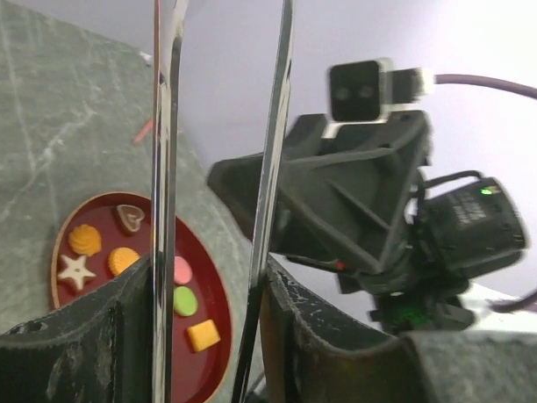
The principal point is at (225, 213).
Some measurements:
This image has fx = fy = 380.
Camera-frame coordinates of the heart (x right, y down, z forward), in mm?
(-136, 3, 552)
Report x, y, z in mm for the orange swirl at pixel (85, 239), relative to the camera, with axes x right, y down, z forward.
(-171, 32, 463)
I need the 3D location of the white star in the camera's coordinate frame (x right, y down, z forward). What is it in mm?
(-170, 67, 428)
